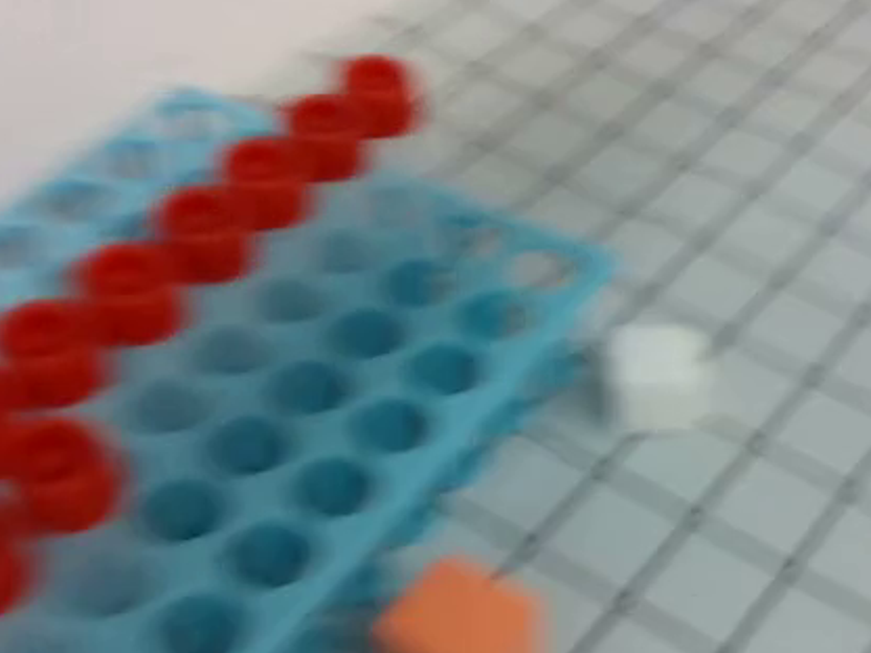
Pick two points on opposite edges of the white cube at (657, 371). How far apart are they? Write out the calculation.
True size ≈ 4.3 cm
Edges: (657, 325), (657, 430)
Apparent size = 430 − 325 = 105 px
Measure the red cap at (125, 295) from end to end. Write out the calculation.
True size ≈ 2.6 cm
Edges: (95, 310), (175, 273)
Apparent size = √((175 − 95)² + (310 − 273)²) = 88 px
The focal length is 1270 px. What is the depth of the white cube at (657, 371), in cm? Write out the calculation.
Distance from the camera = focal length × true size ÷ apparent size = 1270 × 4.3 ÷ 105 = 52.0 cm
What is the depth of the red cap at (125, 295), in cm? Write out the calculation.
Distance from the camera = focal length × true size ÷ apparent size = 1270 × 2.6 ÷ 88 = 37.5 cm
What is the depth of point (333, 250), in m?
0.479
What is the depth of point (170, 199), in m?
0.415
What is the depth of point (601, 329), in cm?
54.7
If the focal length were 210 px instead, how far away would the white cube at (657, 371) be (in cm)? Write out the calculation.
Distance from the camera = focal length × true size ÷ apparent size = 210 × 4.3 ÷ 105 = 8.6 cm
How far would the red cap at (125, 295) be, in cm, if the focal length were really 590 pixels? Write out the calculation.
Distance from the camera = focal length × true size ÷ apparent size = 590 × 2.6 ÷ 88 = 17.4 cm
